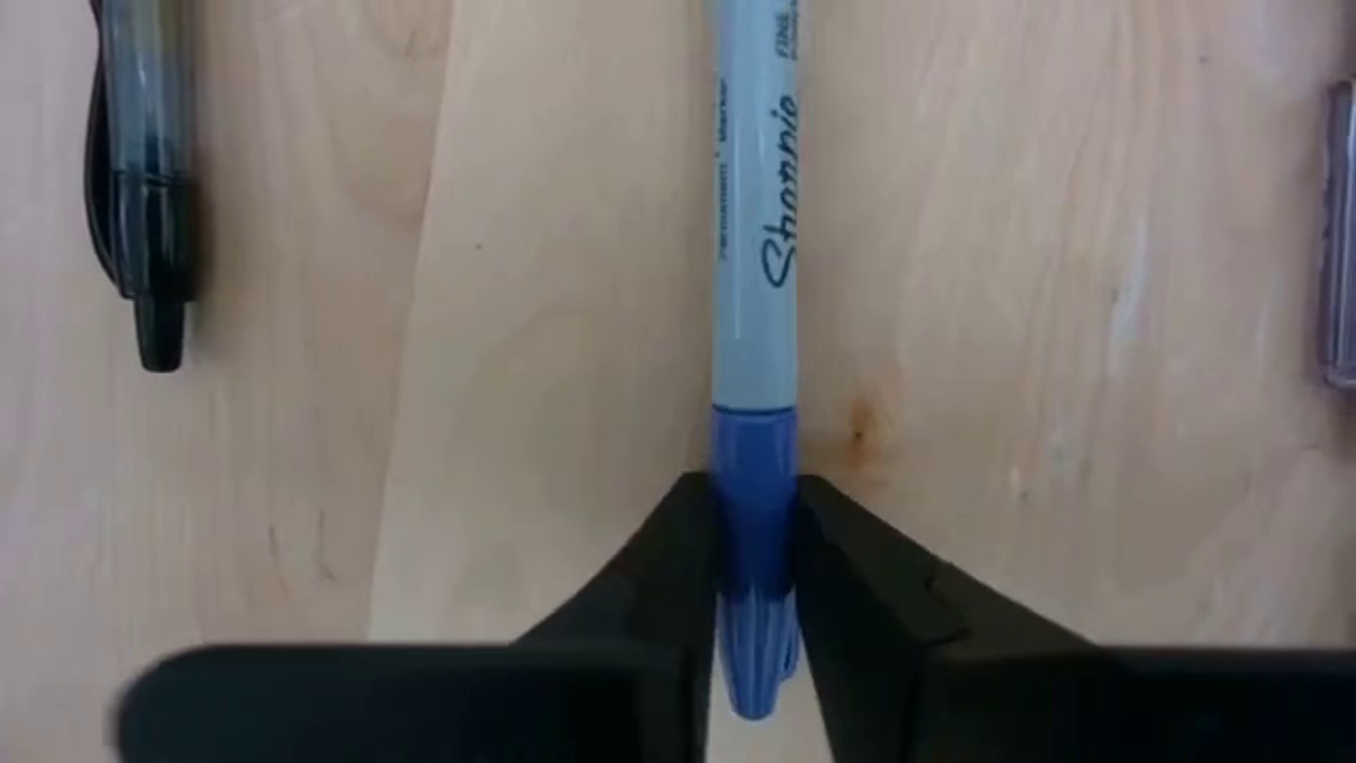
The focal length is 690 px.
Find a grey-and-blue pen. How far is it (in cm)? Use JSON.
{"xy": [757, 191], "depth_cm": 8.6}
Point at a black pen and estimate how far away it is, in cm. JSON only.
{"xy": [134, 191], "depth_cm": 9.7}
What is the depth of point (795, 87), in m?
0.09
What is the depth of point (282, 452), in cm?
10.7
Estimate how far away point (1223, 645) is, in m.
0.11
